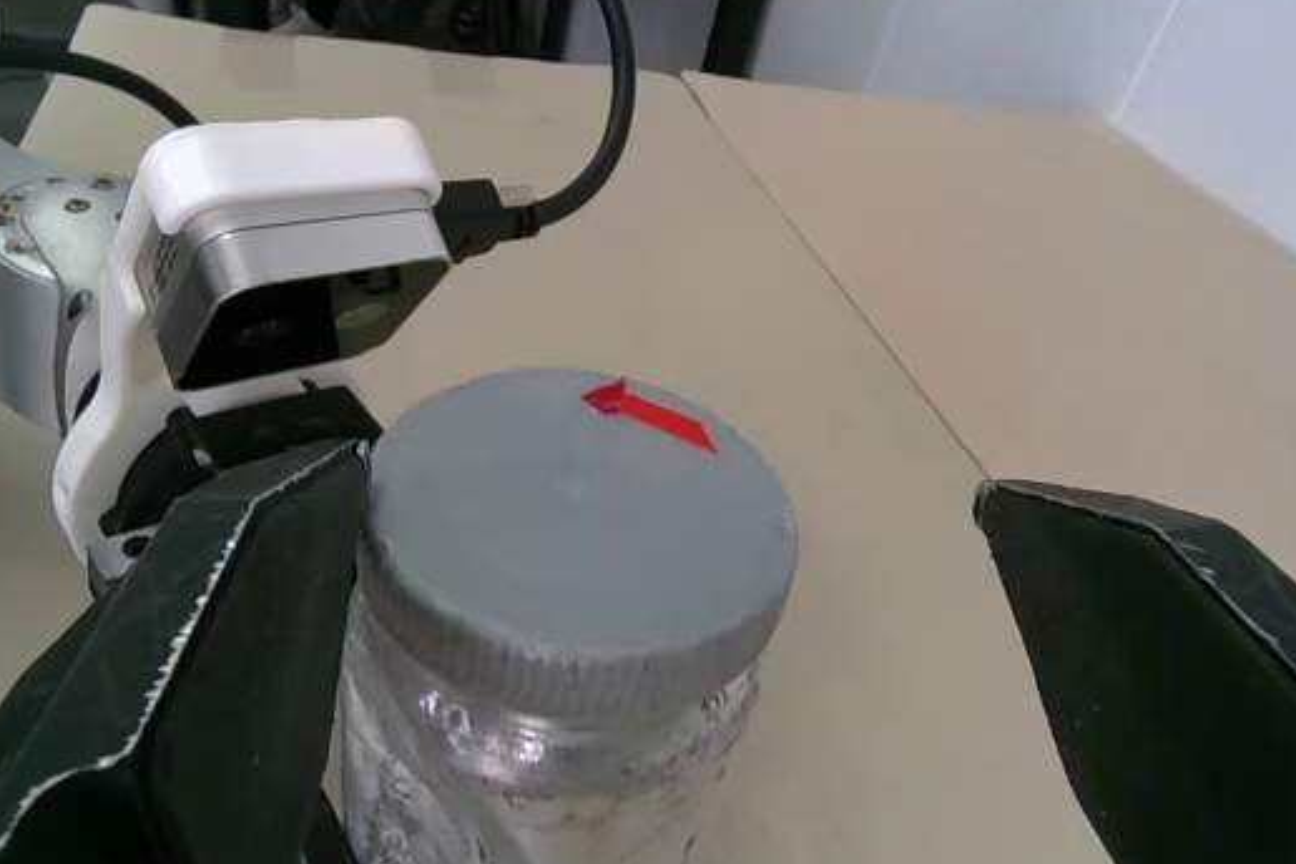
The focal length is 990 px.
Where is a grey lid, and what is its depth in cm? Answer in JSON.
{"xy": [578, 561], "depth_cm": 10.0}
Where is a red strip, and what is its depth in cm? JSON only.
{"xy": [611, 398], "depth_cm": 12.3}
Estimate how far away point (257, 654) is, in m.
0.070
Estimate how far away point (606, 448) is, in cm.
11.5
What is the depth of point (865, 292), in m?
0.500
